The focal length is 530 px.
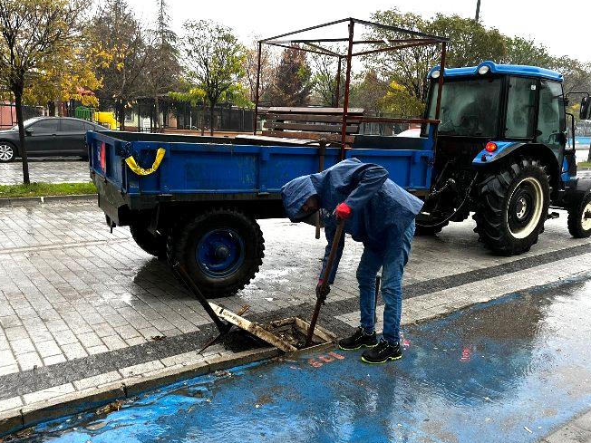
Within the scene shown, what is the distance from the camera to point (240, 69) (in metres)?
20.8

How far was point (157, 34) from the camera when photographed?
25.7 metres

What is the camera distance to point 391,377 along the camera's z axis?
12.9ft

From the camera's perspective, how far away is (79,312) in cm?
486

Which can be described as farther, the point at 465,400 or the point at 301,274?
the point at 301,274

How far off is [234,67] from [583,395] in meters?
18.5

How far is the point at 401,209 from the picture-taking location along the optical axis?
13.0 feet

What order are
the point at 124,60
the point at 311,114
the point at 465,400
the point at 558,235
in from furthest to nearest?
1. the point at 124,60
2. the point at 558,235
3. the point at 311,114
4. the point at 465,400

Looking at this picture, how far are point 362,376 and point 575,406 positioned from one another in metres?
1.46

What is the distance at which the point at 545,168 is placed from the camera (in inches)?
312

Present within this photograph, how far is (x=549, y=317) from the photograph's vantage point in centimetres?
530

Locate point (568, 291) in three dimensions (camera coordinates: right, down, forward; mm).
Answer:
(3237, 826, 6192)

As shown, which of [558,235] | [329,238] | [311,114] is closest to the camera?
[329,238]

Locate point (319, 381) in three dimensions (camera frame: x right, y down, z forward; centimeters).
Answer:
(17, 116, 380)

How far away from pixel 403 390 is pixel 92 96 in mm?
16324

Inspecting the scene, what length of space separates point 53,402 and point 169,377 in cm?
75

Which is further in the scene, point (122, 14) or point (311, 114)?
point (122, 14)

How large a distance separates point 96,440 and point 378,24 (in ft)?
15.4

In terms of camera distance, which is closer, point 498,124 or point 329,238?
point 329,238

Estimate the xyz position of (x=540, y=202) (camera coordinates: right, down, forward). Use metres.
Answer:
(3.66, -0.28, 7.82)

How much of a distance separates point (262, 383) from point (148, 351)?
1008mm

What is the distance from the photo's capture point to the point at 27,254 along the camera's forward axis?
22.1ft

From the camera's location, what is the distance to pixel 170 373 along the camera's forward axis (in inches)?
147
